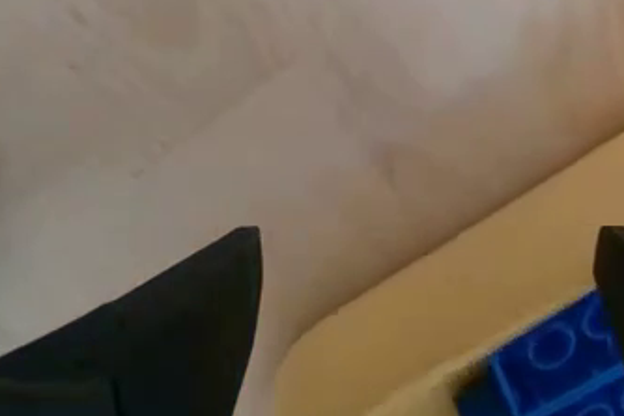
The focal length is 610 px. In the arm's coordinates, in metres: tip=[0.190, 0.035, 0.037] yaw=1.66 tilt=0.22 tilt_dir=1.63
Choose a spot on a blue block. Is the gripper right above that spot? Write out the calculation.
Blue block: pixel (552, 407)
Spot straight below the gripper: (370, 151)
Gap right in the image ≈ 0.036 m
Gap up in the image ≈ -0.054 m
Image right, in the arm's axes = (cos(yaw), sin(yaw)) = (cos(1.66), sin(1.66)) = (-0.089, 0.996)
Image up, in the arm's axes = (-sin(yaw), cos(yaw)) = (-0.996, -0.089)
Move = gap right × image right + gap up × image up = 0.036 × (-0.089, 0.996) + (-0.054) × (-0.996, -0.089) = (0.051, 0.041) m
Goal = tip + move = (0.190, 0.035) + (0.051, 0.041) = (0.241, 0.076) m
Length of the move = √(0.051² + 0.041²) = 0.065 m
Lined up (within 0.02 m)? 0.065 ≥ 0.02, so no
